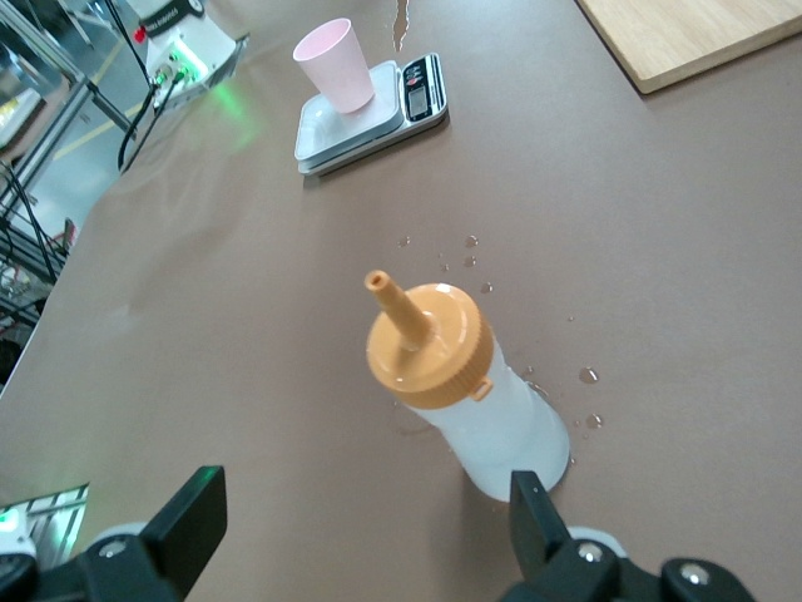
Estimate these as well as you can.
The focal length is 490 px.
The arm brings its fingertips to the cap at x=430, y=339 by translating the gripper 2.2cm to the right, 4.1cm up and 4.0cm forward.
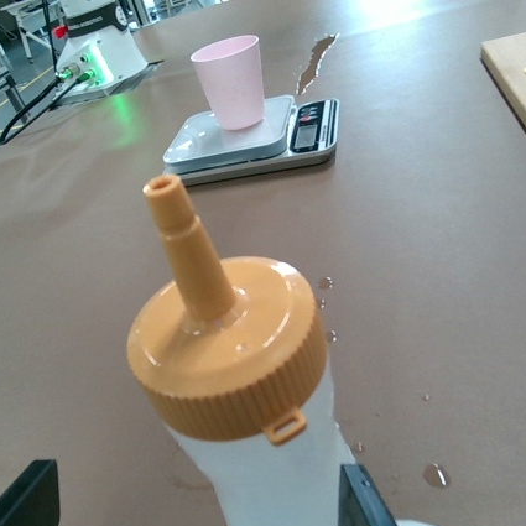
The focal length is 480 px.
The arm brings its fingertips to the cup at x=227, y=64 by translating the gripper 0.6cm to the right, 26.3cm up and 36.4cm forward.
